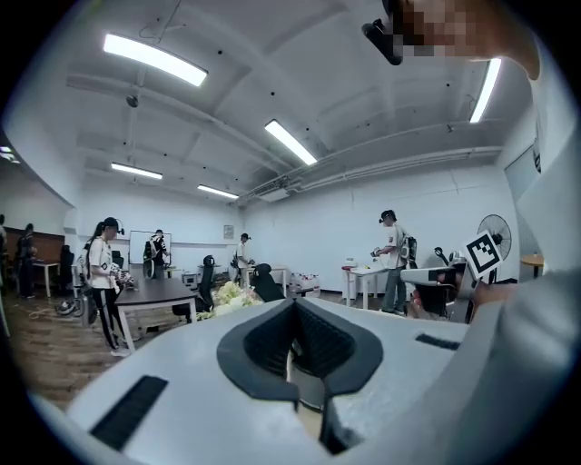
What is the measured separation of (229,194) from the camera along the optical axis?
12.962 feet

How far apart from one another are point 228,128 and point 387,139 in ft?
12.443

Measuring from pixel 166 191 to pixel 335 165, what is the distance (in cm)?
539.3

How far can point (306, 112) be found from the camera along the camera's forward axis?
2.264 m

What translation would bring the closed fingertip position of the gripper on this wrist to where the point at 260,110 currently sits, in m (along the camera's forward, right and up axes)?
(2.010, -0.610, 2.397)

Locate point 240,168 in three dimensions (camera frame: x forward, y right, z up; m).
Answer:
(3.705, -1.533, 1.847)

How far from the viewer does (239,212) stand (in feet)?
19.358

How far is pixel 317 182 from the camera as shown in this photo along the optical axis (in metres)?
3.358

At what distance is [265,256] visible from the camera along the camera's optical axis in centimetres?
497.1

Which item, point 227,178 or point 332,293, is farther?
point 227,178

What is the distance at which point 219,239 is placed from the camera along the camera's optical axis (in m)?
5.026

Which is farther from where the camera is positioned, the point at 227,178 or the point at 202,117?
the point at 227,178

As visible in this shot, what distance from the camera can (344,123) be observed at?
253.7 cm

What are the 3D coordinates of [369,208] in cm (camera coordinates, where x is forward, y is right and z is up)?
(309.9, 191.9, 55.6)

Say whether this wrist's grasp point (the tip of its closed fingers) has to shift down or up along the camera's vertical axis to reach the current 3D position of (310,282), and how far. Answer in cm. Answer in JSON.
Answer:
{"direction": "down", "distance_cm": 125.1}

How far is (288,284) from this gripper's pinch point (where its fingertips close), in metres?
4.304

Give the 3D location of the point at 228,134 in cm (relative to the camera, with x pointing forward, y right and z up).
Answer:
(242.9, -136.4, 206.0)

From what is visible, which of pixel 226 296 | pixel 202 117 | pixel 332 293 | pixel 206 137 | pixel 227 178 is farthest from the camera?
pixel 227 178

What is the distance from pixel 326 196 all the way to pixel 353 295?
2.711 meters

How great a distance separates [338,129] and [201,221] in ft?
16.967

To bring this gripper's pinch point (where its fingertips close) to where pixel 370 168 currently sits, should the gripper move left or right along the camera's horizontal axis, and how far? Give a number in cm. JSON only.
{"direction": "right", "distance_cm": 171.1}

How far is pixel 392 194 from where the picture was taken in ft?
9.164

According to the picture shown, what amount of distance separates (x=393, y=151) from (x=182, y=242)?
679.5 cm

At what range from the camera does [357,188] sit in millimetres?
3336

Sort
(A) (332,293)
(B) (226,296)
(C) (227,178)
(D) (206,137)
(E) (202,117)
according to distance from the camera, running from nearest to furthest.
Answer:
(B) (226,296) → (E) (202,117) → (D) (206,137) → (A) (332,293) → (C) (227,178)

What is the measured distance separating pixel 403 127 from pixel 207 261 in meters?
5.127

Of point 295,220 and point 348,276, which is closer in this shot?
point 348,276
